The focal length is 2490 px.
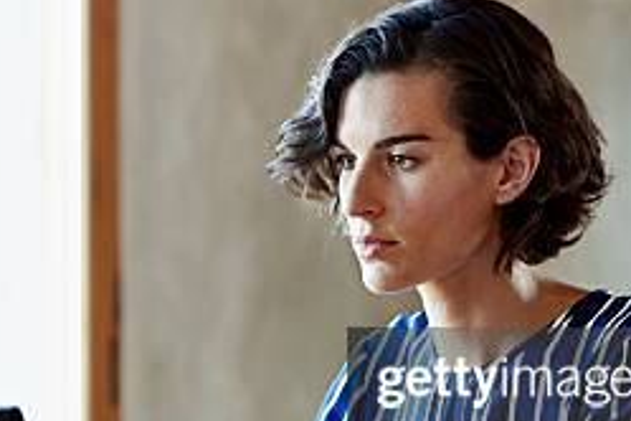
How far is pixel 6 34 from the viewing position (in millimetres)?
3510

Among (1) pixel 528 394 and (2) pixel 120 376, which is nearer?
(1) pixel 528 394

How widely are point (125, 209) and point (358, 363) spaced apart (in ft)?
4.07

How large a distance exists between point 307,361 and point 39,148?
697mm

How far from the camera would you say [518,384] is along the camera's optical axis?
2284mm

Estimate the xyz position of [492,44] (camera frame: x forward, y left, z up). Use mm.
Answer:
(2384, -169, 158)

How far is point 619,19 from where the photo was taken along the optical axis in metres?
4.12

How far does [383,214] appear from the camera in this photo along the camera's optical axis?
235cm

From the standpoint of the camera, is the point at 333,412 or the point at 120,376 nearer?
the point at 333,412

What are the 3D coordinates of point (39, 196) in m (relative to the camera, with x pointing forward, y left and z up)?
(3.58, 0.40, 0.02)

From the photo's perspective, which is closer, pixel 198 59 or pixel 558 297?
pixel 558 297

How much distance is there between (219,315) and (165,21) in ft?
1.52

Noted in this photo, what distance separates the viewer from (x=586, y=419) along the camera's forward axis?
2206 millimetres

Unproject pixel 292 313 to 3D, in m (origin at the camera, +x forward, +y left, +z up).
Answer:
(4.01, 0.04, -0.17)

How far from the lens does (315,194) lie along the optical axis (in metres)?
2.53

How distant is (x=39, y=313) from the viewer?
357 cm

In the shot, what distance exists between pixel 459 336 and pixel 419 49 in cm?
28

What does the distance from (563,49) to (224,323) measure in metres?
0.77

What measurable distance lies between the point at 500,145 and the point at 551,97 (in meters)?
0.07

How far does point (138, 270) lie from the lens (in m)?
3.69

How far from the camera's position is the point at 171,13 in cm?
375
